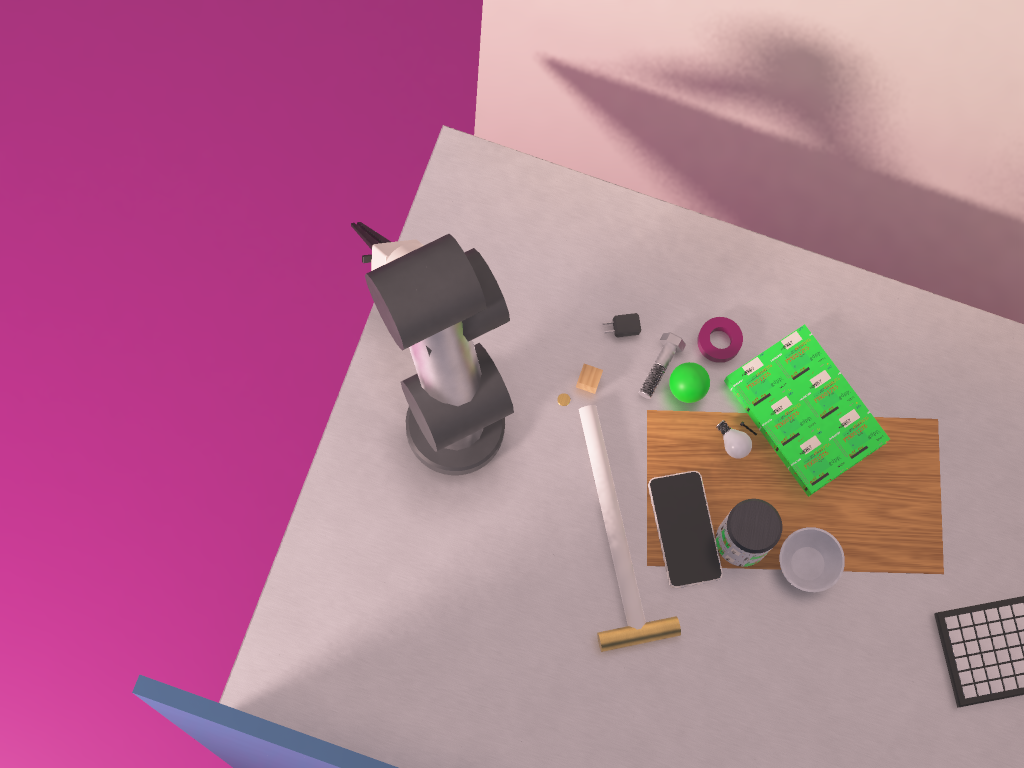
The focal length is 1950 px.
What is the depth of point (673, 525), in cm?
267.9
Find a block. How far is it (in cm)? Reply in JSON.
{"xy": [589, 378], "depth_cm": 270.8}
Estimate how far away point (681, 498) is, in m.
2.69
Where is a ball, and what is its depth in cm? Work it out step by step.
Pixel: (689, 382)
Edges: (669, 382), (709, 382)
Apparent span = 709 - 669 = 40 px
Actual span ≈ 5.5 cm
Depth = focal length × actual span / apparent span = 1950 × 5.5 / 40 = 268.1 cm
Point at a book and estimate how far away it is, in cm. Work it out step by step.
Pixel: (806, 410)
Edges: (764, 351), (849, 468)
Apparent span = √((849 - 764)² + (468 - 351)²) = 145 px
Actual span ≈ 20.1 cm
Depth = focal length × actual span / apparent span = 1950 × 20.1 / 145 = 270.3 cm
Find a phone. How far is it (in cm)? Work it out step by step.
Pixel: (685, 529)
Edges: (673, 474), (697, 584)
Apparent span = √((697 - 673)² + (584 - 474)²) = 113 px
Actual span ≈ 15.4 cm
Depth = focal length × actual span / apparent span = 1950 × 15.4 / 113 = 265.8 cm
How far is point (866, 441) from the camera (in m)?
2.71
